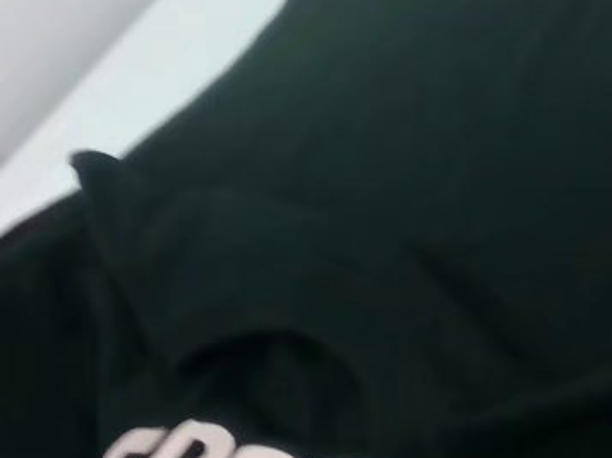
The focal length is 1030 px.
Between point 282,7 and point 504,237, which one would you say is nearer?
point 504,237

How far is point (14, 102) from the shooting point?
37.62 inches

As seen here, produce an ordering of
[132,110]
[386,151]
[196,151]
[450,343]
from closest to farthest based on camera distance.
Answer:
[450,343]
[386,151]
[196,151]
[132,110]

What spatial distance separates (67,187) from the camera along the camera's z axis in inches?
28.59

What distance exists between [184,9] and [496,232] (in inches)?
20.84

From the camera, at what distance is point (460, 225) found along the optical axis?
393 mm

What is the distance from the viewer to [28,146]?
86.0 centimetres

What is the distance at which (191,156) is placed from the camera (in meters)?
0.611

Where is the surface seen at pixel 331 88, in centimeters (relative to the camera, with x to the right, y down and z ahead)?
(1.3, -7.5, 54.9)

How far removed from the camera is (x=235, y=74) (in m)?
0.663

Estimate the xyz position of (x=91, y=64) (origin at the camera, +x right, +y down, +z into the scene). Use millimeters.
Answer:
(-198, -154, 993)

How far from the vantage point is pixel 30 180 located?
0.799 meters

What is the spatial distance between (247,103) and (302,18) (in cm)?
8.0

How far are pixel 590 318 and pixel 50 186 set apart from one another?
20.22 inches

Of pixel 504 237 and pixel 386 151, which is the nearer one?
pixel 504 237

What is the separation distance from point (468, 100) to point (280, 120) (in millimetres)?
138

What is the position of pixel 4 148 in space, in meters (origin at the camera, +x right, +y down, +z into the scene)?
(-0.265, -0.072, 0.955)

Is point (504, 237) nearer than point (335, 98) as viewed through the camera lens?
Yes

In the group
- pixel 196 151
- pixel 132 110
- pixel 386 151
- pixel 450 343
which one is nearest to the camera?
pixel 450 343

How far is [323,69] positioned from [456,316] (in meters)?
0.252

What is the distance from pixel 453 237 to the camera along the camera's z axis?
392 mm

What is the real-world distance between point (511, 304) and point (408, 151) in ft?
0.423

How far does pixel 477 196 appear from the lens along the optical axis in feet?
1.310
